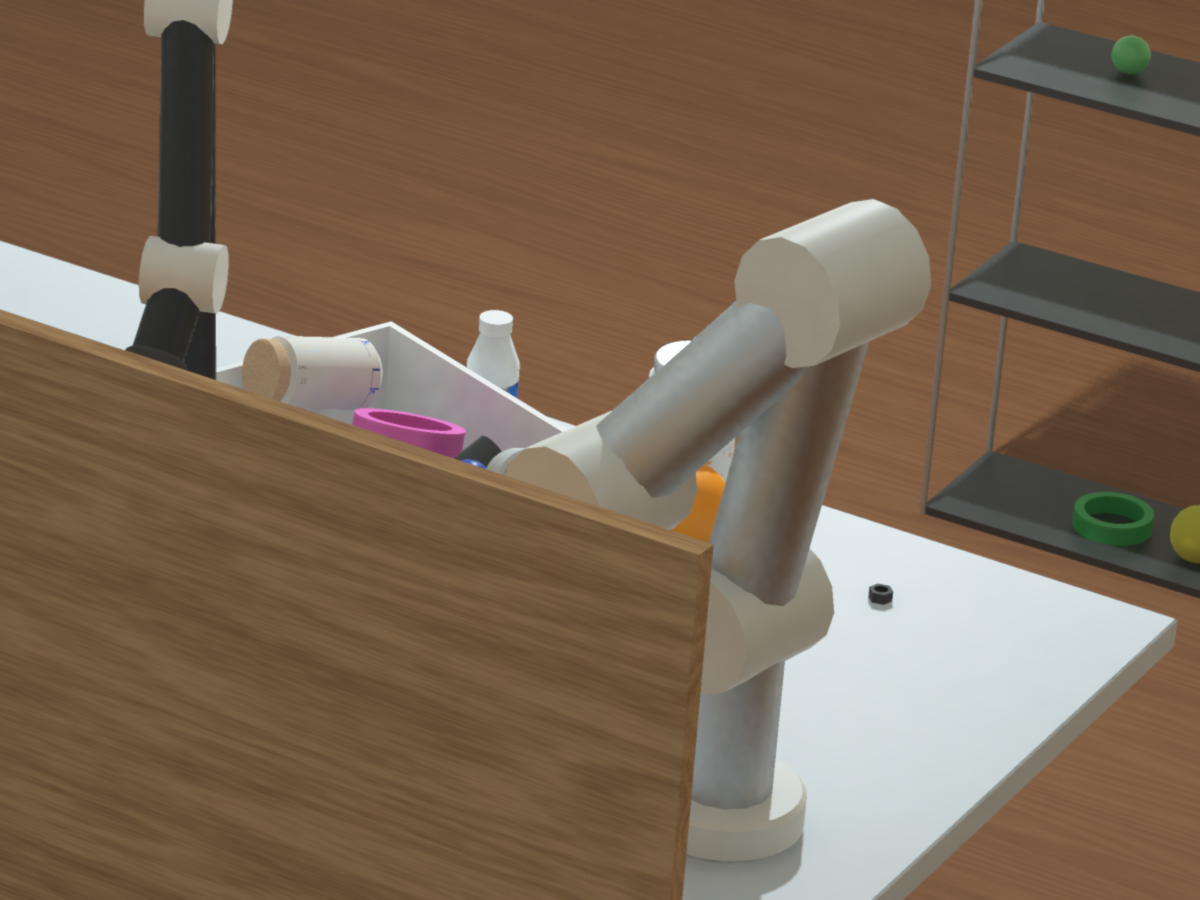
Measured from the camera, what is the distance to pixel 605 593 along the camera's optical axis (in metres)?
3.18

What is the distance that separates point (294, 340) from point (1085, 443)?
2090 mm

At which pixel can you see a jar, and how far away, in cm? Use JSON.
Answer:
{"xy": [314, 371], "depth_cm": 411.1}

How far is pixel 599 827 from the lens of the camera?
10.682ft

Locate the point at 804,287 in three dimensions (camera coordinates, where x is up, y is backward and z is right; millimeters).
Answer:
(120, -3408, 151)

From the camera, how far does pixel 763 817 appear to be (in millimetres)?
3658

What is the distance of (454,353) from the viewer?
20.073ft

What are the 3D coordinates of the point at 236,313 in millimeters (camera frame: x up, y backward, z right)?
(183, -6185, -487)

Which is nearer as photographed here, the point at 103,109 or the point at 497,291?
the point at 497,291

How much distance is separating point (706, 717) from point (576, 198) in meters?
3.03

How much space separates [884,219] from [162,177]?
0.62 metres

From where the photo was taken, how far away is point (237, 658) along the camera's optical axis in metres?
3.38

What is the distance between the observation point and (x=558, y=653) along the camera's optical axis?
3.22 m

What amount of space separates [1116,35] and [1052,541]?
5.969ft

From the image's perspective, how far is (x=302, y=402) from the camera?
4121mm

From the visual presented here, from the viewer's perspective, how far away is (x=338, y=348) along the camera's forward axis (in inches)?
162.90

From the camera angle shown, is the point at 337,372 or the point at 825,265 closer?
the point at 825,265

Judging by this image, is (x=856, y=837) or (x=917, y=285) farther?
(x=856, y=837)
